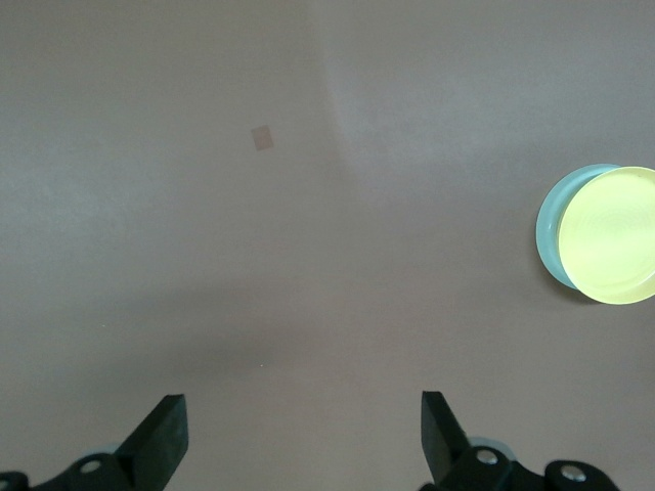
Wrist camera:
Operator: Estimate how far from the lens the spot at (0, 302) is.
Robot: 21.6in.
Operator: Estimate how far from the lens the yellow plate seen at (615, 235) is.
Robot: 21.5in.
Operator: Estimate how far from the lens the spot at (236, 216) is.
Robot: 21.3in.
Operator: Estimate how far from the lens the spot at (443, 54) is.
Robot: 20.6in.
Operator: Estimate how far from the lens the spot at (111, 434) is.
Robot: 22.7in.
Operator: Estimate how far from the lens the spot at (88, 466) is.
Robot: 4.0in.
